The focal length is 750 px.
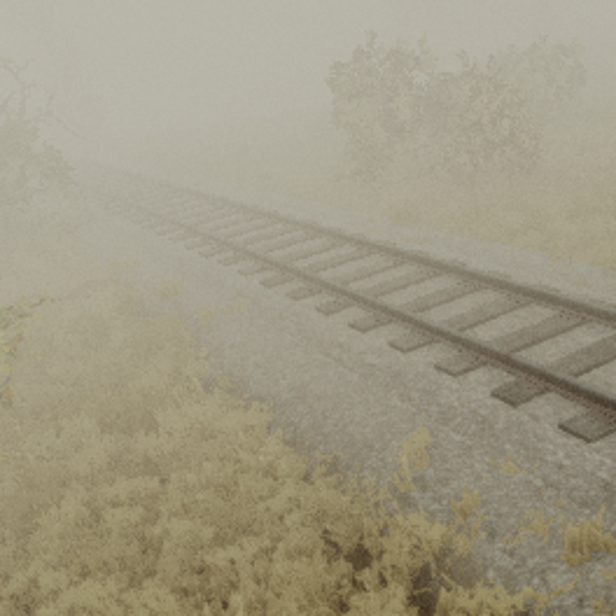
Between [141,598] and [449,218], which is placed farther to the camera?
[449,218]

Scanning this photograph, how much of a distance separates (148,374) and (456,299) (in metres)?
4.56

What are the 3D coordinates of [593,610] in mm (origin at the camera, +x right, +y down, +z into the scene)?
(1972, 2067, 4685)

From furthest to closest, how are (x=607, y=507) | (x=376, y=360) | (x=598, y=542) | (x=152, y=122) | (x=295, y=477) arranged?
(x=152, y=122) > (x=376, y=360) > (x=295, y=477) > (x=607, y=507) > (x=598, y=542)

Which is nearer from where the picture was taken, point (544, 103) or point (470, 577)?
point (470, 577)

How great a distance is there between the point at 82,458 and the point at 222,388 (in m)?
2.29

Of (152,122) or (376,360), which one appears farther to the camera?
(152,122)

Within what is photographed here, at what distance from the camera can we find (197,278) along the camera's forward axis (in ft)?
48.1

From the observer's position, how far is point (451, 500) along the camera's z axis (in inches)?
235

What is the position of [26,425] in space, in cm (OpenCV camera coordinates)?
(-376, 167, 1040)

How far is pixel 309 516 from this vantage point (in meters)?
6.66

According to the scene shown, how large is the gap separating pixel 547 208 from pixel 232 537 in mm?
10849

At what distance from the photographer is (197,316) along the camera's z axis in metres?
12.3

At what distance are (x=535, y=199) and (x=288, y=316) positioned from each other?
6992mm

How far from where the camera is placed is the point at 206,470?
8173mm

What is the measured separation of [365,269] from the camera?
41.1 feet

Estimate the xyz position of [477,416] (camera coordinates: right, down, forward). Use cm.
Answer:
(172, 111, 737)

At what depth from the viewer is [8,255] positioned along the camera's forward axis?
20.7 metres

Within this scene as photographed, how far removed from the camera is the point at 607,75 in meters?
30.8

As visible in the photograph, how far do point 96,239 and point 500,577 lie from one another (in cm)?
1656

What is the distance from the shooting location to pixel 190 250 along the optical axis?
16.3 meters

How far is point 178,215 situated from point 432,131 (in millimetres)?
6608

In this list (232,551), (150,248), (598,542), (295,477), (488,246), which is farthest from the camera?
(150,248)
